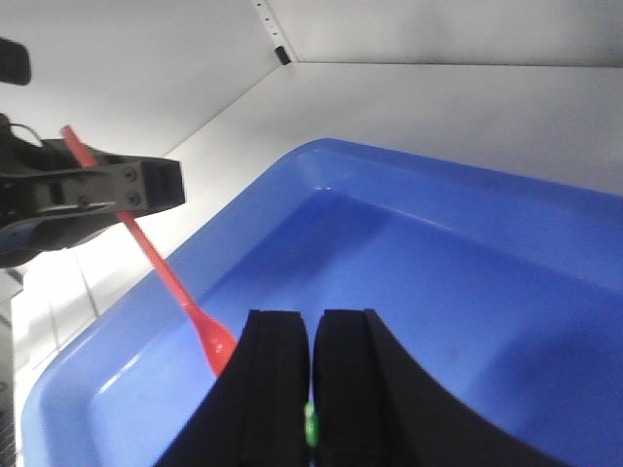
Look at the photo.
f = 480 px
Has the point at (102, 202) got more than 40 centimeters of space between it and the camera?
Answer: nope
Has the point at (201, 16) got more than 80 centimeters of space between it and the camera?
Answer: nope
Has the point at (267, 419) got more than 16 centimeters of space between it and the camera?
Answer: nope
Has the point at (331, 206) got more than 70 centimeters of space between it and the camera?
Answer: nope
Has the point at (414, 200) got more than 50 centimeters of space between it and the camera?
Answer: nope
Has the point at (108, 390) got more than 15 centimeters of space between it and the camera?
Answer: yep
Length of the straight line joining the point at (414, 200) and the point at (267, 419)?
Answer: 21.9 centimeters
